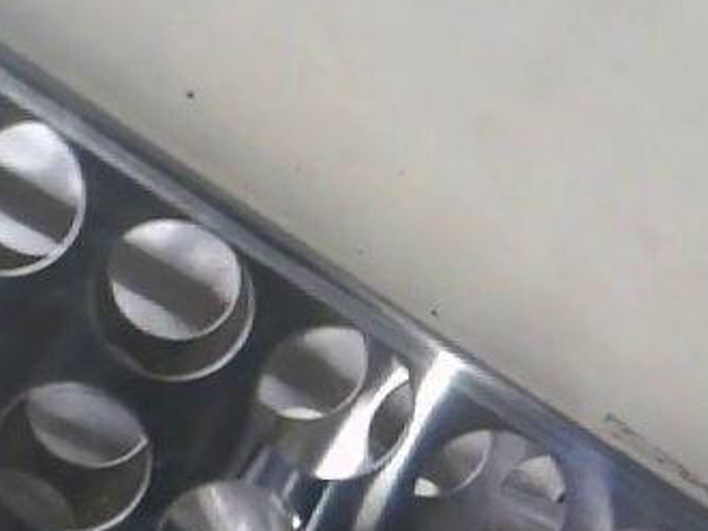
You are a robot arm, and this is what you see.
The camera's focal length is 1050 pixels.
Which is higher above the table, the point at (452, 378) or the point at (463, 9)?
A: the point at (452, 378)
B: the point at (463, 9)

A

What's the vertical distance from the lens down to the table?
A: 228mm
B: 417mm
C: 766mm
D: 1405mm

A

